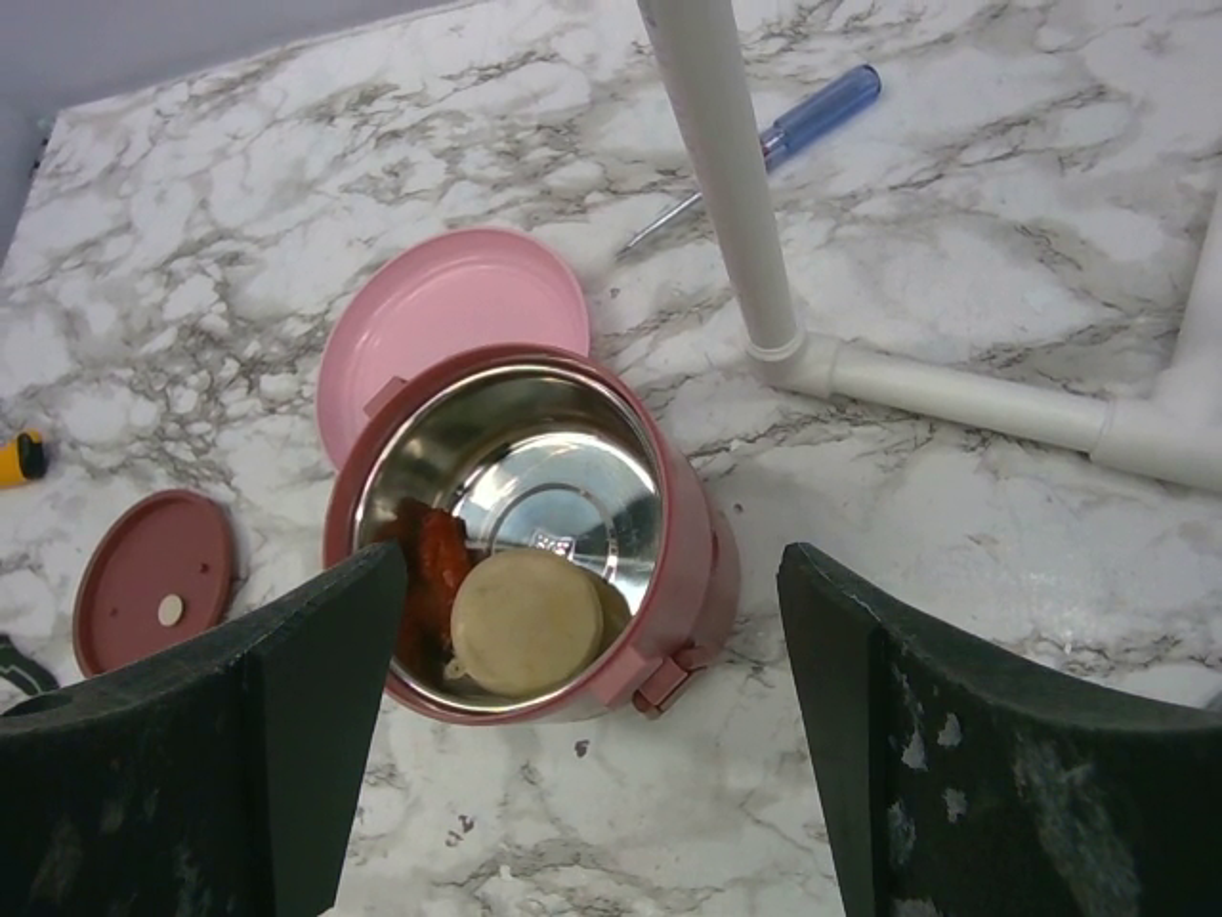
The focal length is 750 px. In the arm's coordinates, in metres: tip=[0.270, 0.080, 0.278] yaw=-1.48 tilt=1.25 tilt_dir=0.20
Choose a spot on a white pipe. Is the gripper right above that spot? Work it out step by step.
White pipe: at (694, 33)
Where the gripper would land: (775, 674)
Error right in the image ≈ 0.025 m (measured in the arm's xy plane; from this camera angle, the point appears left of the landing spot)
Error up in the image ≈ 0.151 m
Image right, in the arm's axes = (cos(yaw), sin(yaw)) = (cos(-1.48), sin(-1.48)) = (0.091, -0.996)
Image up, in the arm's axes = (-sin(yaw), cos(yaw)) = (0.996, 0.091)
Move = error right × image right + error up × image up = 0.025 × (0.091, -0.996) + 0.151 × (0.996, 0.091) = (0.153, -0.011) m
Goal = tip + move = (0.270, 0.080) + (0.153, -0.011) = (0.423, 0.069) m
Distance to move = √(0.153² + (-0.011)²) = 0.153 m
Lined up (within 0.02 m)? 0.153 ≥ 0.02, so no
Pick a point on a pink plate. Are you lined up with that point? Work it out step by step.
Pink plate: at (472, 287)
Where the gripper would land: (775, 674)
Error right in the image ≈ -0.184 m
Error up in the image ≈ 0.264 m
Image right, in the arm's axes = (cos(yaw), sin(yaw)) = (cos(-1.48), sin(-1.48)) = (0.091, -0.996)
Image up, in the arm's axes = (-sin(yaw), cos(yaw)) = (0.996, 0.091)
Move = error right × image right + error up × image up = -0.184 × (0.091, -0.996) + 0.264 × (0.996, 0.091) = (0.246, 0.207) m
Goal = tip + move = (0.270, 0.080) + (0.246, 0.207) = (0.516, 0.287) m
Distance to move = √(0.246² + 0.207²) = 0.322 m
Lined up (within 0.02 m)? 0.322 ≥ 0.02, so no
